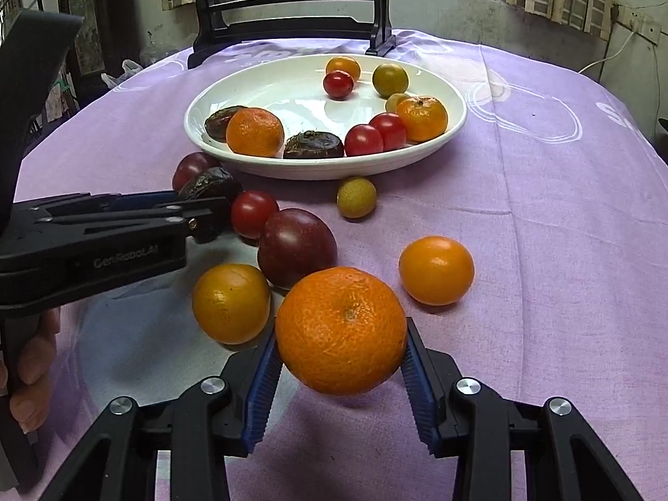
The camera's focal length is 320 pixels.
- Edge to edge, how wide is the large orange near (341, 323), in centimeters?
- I'd put it at 4.4 cm.
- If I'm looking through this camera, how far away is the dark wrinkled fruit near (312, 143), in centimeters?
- The camera is 20.6 cm from the dark wrinkled fruit near (312, 143).
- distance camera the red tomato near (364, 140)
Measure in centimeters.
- Depth: 20.8 cm.
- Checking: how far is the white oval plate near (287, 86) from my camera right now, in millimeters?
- Maybe 333 mm.
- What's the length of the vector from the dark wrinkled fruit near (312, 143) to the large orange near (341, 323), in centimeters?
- It comes to 14.4 cm.
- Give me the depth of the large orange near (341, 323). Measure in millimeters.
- About 97 mm from the camera.
